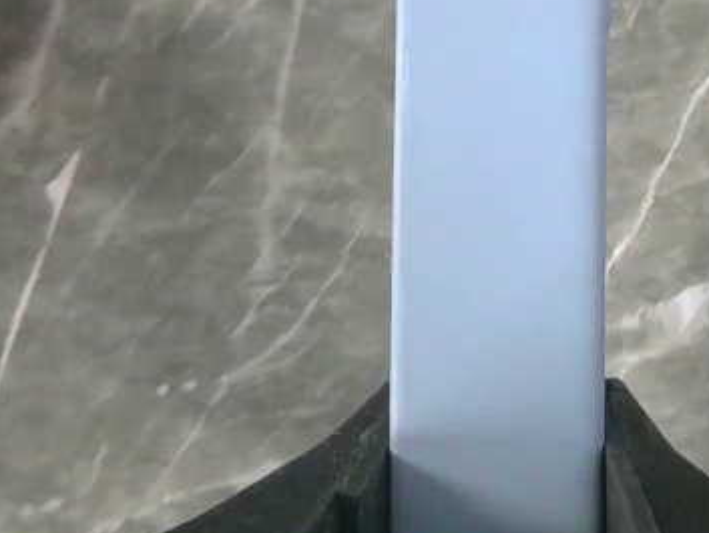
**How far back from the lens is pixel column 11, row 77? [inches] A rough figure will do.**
15 in

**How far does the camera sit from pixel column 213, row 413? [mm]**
300 mm

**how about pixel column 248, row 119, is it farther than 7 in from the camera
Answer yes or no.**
yes

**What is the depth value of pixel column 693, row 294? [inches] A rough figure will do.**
9 in

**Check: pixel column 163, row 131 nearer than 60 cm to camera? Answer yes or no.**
yes

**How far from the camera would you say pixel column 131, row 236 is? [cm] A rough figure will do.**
33 cm

